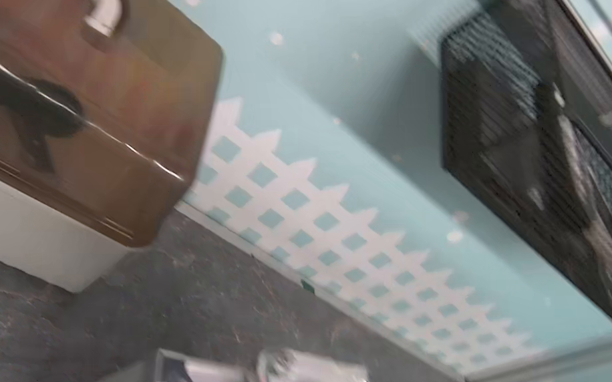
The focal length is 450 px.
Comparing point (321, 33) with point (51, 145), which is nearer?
point (51, 145)

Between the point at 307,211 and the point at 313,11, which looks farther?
the point at 307,211

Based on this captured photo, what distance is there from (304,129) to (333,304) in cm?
35.1

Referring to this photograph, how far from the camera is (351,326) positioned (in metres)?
0.73

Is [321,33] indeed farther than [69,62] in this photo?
Yes

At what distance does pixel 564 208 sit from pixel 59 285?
1.420ft

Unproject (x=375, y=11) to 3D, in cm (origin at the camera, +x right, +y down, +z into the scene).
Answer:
(6.0, -15.5, 45.4)

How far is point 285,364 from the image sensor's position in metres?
0.25

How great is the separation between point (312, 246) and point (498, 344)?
0.44 m

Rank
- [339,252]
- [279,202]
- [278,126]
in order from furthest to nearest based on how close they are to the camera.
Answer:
[339,252]
[279,202]
[278,126]

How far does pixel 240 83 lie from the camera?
49.3cm

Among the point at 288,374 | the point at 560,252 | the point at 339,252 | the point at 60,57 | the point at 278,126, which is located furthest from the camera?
the point at 339,252

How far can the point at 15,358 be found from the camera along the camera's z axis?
1.135 ft

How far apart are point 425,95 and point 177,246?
32.8 centimetres

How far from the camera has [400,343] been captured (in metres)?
0.87

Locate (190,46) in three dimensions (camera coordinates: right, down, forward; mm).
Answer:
(-98, -112, 376)

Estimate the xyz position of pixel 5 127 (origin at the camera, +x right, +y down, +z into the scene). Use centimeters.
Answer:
(-18.1, -3.6, 25.0)

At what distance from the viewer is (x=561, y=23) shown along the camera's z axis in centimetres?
44.7

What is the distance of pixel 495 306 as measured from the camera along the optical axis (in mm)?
792

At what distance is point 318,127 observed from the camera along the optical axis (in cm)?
53.7

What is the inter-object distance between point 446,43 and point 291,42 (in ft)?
0.47

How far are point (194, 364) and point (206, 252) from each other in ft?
1.22

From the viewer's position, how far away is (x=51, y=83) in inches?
9.93
